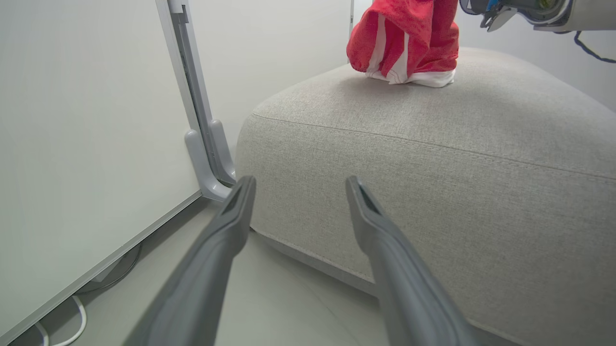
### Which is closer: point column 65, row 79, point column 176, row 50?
The closer one is point column 65, row 79.

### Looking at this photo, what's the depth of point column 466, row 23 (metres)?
Its depth is about 1.013 m.

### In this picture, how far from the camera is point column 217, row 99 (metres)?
Estimated at 0.614 m.

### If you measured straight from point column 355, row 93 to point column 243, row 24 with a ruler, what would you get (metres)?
I get 0.471 m.

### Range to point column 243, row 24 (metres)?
It's about 0.626 m away.

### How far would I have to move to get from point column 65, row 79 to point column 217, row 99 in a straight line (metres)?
roughly 0.309 m

